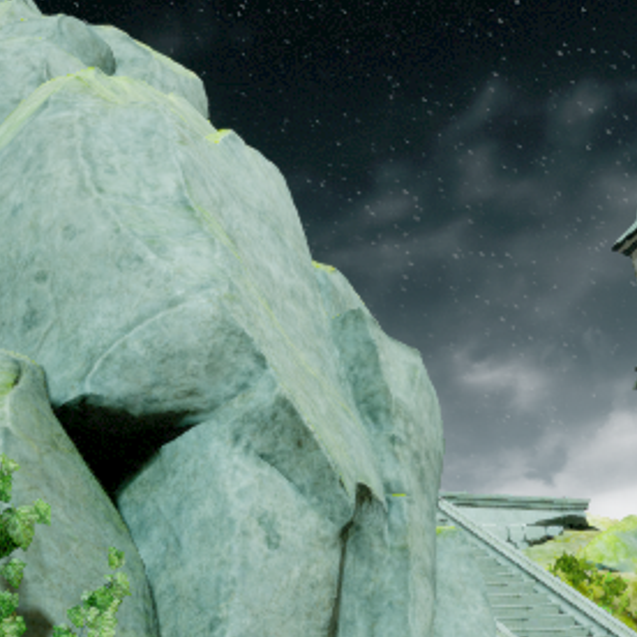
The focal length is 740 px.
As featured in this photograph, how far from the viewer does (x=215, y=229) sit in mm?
5794

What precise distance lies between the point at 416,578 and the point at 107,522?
2.84m

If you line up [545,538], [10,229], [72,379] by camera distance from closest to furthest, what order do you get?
[72,379], [10,229], [545,538]

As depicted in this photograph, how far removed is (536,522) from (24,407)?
17036 millimetres

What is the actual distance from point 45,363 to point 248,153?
10.5 feet

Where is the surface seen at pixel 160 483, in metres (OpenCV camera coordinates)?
(-1.07, 1.15, 4.96)

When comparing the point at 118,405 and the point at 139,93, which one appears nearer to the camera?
the point at 118,405

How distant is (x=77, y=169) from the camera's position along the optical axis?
5799mm

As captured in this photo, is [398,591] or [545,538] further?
[545,538]

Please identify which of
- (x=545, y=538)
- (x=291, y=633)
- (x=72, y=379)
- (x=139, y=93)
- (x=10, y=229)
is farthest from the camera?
(x=545, y=538)

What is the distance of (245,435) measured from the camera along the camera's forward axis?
4.93 m

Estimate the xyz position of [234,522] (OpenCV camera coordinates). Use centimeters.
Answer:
(-54, 133, 460)

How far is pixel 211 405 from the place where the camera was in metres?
4.98

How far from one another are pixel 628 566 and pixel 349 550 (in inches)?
489

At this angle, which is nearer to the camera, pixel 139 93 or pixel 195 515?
pixel 195 515

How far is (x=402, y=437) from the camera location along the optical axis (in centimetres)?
691

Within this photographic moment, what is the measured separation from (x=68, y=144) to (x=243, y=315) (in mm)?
1951

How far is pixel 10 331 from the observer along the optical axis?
5476mm

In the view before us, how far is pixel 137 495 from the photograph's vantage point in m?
5.01

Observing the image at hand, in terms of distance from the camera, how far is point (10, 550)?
3202mm

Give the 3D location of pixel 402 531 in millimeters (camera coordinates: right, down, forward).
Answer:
(743, 1892, 6221)

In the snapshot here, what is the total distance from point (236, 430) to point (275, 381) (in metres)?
0.42

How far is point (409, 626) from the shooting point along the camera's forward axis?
5.85 m
